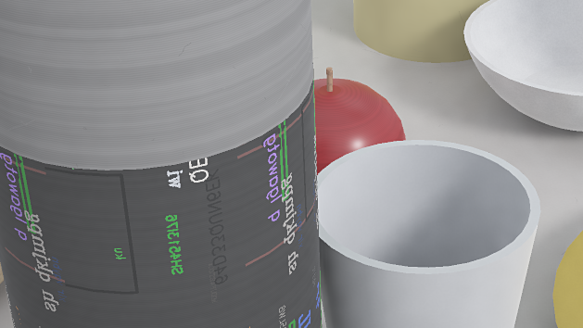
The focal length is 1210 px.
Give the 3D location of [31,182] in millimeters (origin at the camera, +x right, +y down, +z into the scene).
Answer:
(-61, 4, 284)

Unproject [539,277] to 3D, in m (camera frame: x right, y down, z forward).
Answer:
(0.099, 0.045, 0.483)

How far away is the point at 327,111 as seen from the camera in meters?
0.486

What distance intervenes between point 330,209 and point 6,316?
15.9 cm

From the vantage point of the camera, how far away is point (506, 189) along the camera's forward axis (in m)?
0.382

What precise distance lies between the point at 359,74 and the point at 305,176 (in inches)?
12.80

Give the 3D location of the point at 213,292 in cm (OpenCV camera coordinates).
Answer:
(-1.9, 3.2, 29.8)

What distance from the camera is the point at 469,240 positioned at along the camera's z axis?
402mm

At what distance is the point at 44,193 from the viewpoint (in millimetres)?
283

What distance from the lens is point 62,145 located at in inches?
10.76

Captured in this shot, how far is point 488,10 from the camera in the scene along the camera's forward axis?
1.994 ft

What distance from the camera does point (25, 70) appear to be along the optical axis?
0.872 ft

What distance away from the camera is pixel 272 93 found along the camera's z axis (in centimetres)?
28.2

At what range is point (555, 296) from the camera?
445mm
